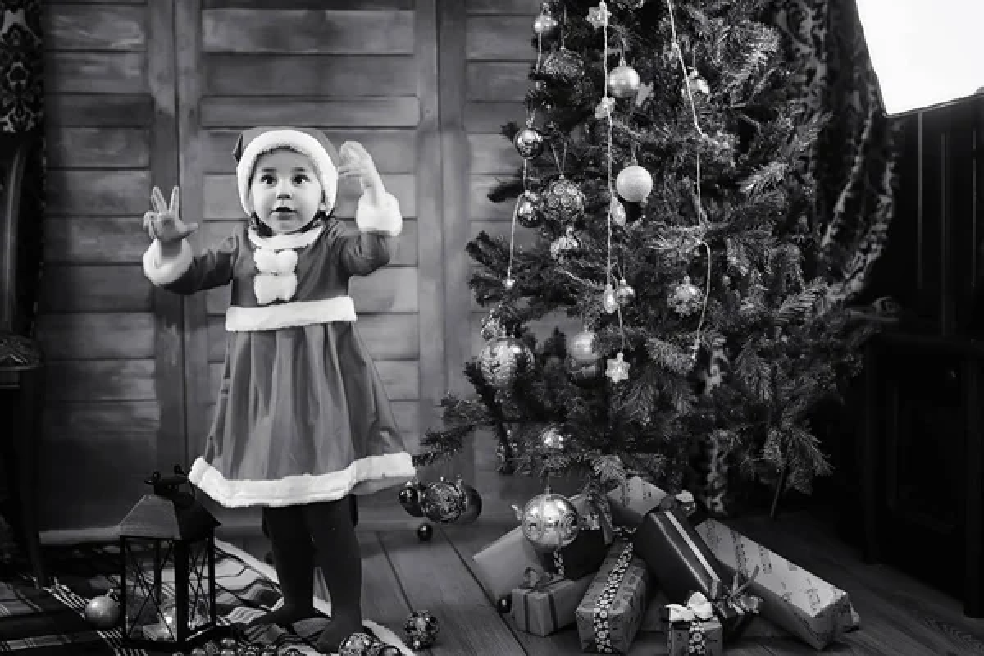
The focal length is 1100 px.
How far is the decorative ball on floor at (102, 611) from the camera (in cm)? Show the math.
Edges: (83, 611), (120, 611)
True size ≈ 7.5 cm
Apparent size = 120 - 83 = 37 px
Distance = focal length * true size / apparent size = 1100 * 7.5 / 37 = 223.0 cm
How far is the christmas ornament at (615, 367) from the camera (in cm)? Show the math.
Edges: (618, 352), (618, 383)
True size ≈ 6.1 cm
Apparent size = 383 - 352 = 31 px
Distance = focal length * true size / apparent size = 1100 * 6.1 / 31 = 216.5 cm
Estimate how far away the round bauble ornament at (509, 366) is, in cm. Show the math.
Edges: (483, 377), (524, 343)
True size ≈ 10.9 cm
Apparent size = sqrt((524 - 483)^2 + (377 - 343)^2) = 53 px
Distance = focal length * true size / apparent size = 1100 * 10.9 / 53 = 226.2 cm
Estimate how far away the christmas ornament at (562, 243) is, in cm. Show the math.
Edges: (550, 252), (578, 238)
True size ≈ 6.4 cm
Apparent size = sqrt((578 - 550)^2 + (252 - 238)^2) = 31 px
Distance = focal length * true size / apparent size = 1100 * 6.4 / 31 = 227.1 cm
